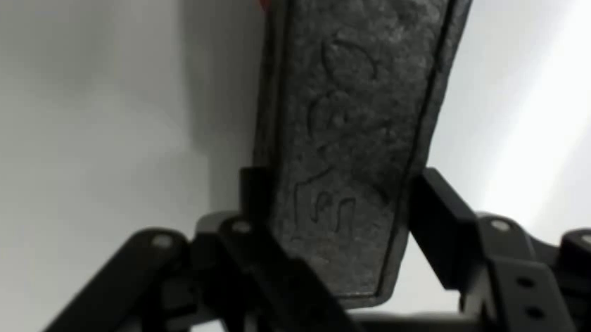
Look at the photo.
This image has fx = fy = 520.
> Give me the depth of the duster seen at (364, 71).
14.1cm
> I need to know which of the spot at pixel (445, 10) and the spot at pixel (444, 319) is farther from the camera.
the spot at pixel (445, 10)
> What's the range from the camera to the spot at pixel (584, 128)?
21.9cm
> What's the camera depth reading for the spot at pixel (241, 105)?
19.2cm
